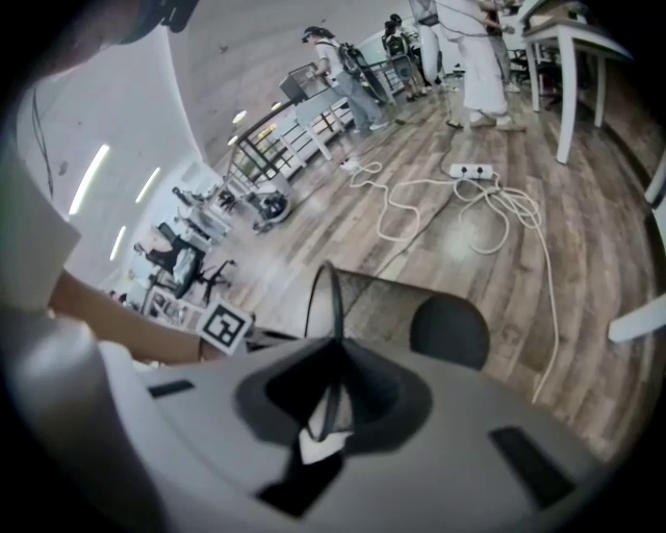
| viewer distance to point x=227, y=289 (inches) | 58.4 |
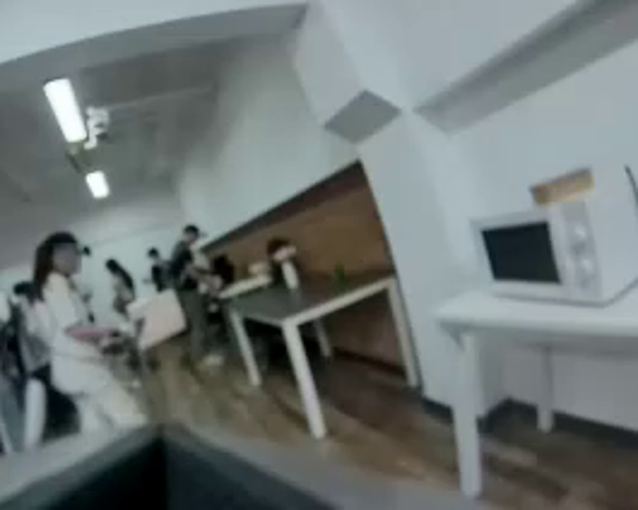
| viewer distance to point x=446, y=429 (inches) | 72.2 |
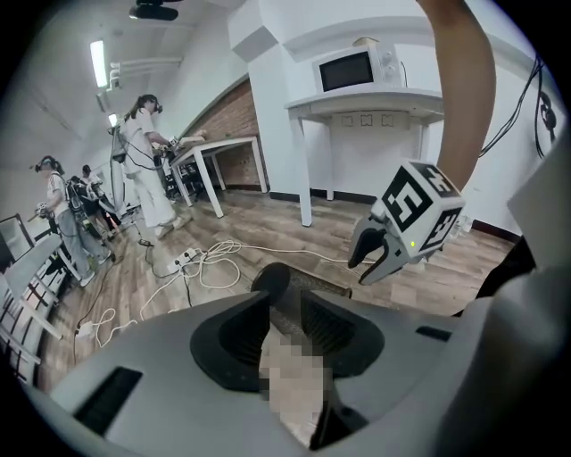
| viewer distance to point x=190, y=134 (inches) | 88.3 |
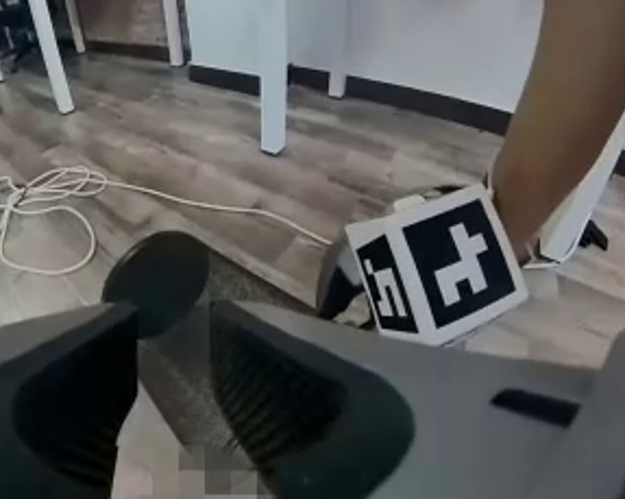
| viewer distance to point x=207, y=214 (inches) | 29.3 |
